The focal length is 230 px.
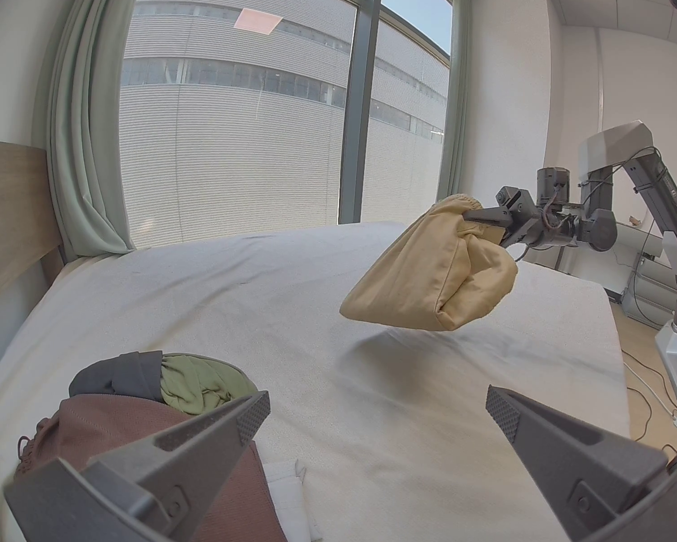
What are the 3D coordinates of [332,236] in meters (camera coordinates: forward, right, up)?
(1.147, -0.031, 0.167)

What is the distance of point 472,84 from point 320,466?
2574mm

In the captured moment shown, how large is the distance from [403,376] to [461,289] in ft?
0.57

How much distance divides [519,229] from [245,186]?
1262 mm

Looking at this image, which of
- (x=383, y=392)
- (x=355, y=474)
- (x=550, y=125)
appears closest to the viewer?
(x=355, y=474)

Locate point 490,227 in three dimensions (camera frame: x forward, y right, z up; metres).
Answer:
(0.266, 0.199, 0.059)

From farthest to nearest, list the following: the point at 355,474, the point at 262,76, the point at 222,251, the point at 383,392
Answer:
the point at 262,76 → the point at 222,251 → the point at 383,392 → the point at 355,474

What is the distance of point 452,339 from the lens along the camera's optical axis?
1.337 ft

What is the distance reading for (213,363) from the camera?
0.989 feet

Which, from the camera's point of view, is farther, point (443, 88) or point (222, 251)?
point (443, 88)

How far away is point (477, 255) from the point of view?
0.24 meters

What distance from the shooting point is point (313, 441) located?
0.23m

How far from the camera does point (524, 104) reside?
1.28 m

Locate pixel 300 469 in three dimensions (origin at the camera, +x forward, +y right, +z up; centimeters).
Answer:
(19.9, -4.6, -20.4)

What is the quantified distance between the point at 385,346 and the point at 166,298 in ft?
1.67

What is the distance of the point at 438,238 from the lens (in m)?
0.26

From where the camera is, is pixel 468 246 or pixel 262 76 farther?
pixel 262 76

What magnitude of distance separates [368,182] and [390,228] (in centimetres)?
40.0

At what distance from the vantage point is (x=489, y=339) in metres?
0.40

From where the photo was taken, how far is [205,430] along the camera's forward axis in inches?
2.37

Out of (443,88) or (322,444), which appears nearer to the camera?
(322,444)

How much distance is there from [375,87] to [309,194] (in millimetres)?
898

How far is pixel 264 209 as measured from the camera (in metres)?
1.30
